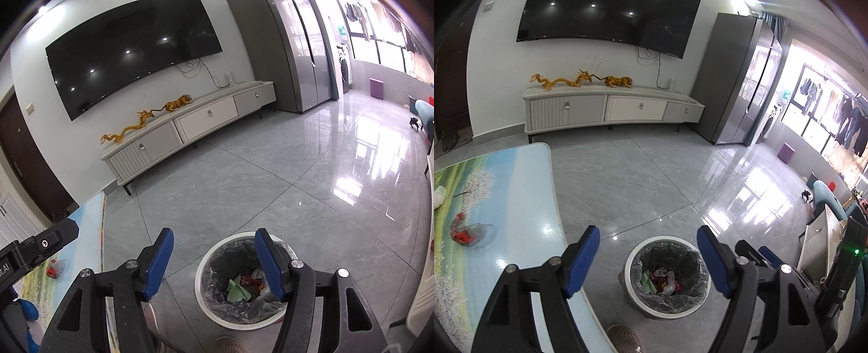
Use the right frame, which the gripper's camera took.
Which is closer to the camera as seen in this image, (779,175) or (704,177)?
(704,177)

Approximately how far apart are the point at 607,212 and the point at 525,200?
1.960 feet

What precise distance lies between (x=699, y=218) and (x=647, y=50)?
1.54 m

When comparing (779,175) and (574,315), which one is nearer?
(574,315)

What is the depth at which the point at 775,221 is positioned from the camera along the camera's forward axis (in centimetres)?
112.7

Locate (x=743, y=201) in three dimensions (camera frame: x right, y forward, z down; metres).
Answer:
(0.772, 1.200, 0.151)

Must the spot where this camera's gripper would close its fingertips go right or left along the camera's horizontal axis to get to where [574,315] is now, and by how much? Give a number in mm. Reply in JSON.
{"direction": "left", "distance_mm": 88}

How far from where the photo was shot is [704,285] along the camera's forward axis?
0.36 meters

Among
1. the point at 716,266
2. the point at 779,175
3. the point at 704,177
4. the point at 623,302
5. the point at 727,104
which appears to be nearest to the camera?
the point at 716,266

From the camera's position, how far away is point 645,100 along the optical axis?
133.1cm

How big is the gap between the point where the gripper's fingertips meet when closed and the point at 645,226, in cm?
70.8

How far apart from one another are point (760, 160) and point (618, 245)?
8.071 ft

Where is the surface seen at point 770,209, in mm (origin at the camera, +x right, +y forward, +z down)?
(1144, 1244, 242)

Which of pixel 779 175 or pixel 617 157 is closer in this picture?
pixel 617 157

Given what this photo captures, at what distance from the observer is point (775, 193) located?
4.929 ft

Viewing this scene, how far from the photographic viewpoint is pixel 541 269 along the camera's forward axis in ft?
0.20

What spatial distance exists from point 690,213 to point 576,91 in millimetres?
1108

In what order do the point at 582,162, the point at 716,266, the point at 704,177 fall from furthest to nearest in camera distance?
the point at 704,177, the point at 582,162, the point at 716,266

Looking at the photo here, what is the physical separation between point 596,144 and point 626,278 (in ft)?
3.56

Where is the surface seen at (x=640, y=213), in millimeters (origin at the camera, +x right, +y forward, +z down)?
(-45, 869, 158)

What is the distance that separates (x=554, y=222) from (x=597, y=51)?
4.687ft

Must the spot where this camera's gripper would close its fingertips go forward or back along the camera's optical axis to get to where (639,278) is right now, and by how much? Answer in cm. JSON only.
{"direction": "forward", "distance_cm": 23.4}

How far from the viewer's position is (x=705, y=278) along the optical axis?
377mm

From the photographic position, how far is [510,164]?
0.885 feet

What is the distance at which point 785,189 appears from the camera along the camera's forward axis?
5.506 feet

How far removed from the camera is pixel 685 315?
1.022 feet

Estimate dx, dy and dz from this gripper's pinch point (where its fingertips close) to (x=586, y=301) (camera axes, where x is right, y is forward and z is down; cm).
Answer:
(-7.6, 2.4, 10.9)
